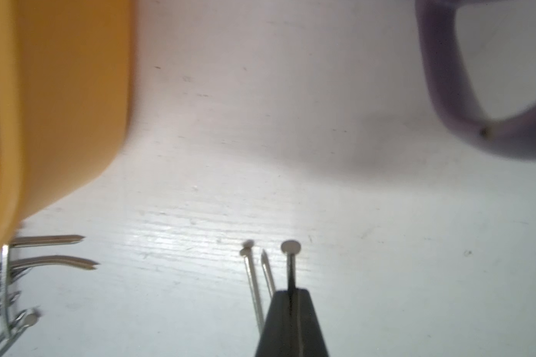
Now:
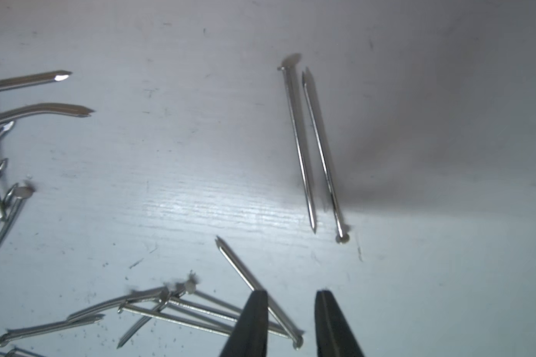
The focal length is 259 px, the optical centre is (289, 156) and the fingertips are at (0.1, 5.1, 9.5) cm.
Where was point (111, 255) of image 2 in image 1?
out of view
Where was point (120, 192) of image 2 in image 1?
[113, 321]
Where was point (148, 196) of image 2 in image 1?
[136, 325]
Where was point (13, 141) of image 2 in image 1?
[28, 280]
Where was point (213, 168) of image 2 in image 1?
[191, 309]
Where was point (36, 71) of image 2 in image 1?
[56, 234]
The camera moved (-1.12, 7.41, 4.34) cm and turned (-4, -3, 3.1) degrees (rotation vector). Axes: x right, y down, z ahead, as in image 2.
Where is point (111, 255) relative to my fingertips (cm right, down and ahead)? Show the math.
Match in image 1: out of view, so can't triangulate
Estimated depth ≈ 14.3 cm
Right of the camera ≈ -9.9 cm
Down from the camera ≈ 5.1 cm
Offset = (right, down, depth) - fingertips = (-9.9, 5.1, 14.3) - (0.1, 5.1, 9.5) = (-10.0, 0.0, 4.8) cm
Would the fingertips close on that exact spot? no
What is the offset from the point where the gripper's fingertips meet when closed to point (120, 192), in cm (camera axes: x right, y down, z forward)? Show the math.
Match in image 1: (113, 321)
Lens distortion: small, but non-square pixels can throw off triangulation
Estimated depth ≈ 13.1 cm
Right of the camera = (x - centre x) · depth / focal length = (120 - 289) · 13.1 / 259 = -8.5 cm
Down from the camera = (y - centre y) · depth / focal length = (192 - 156) · 13.1 / 259 = 1.8 cm
Offset = (right, down, depth) - fingertips = (-8.5, 1.8, 13.1) - (0.1, 5.1, 9.5) = (-8.6, -3.3, 3.6) cm
Would the fingertips close on that exact spot? no
